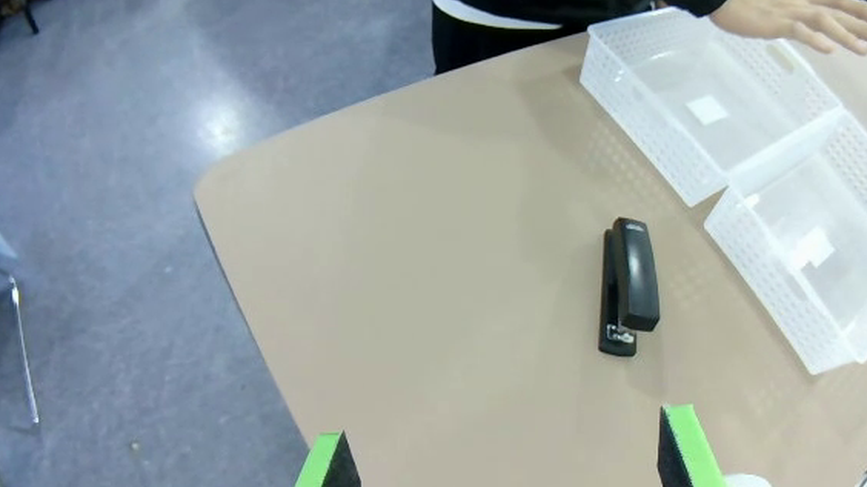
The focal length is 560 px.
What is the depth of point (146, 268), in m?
1.360
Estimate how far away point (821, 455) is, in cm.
43.8
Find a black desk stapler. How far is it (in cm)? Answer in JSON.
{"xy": [631, 289], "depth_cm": 42.5}
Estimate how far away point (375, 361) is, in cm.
42.9
